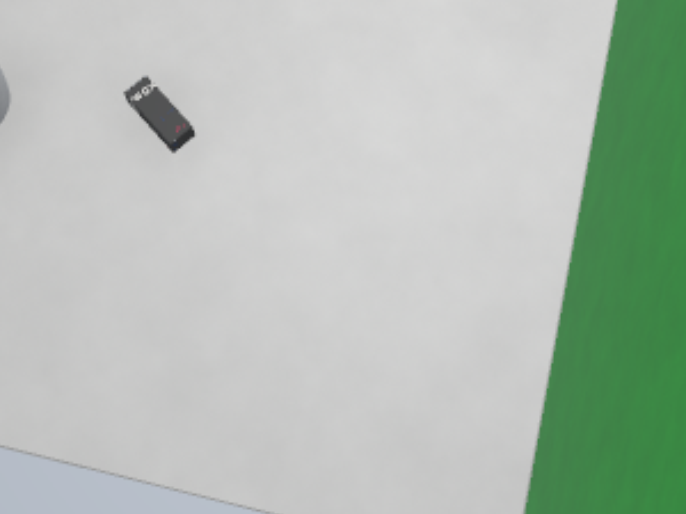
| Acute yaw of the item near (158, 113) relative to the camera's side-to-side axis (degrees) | 48° |
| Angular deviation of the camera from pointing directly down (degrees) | 12° |
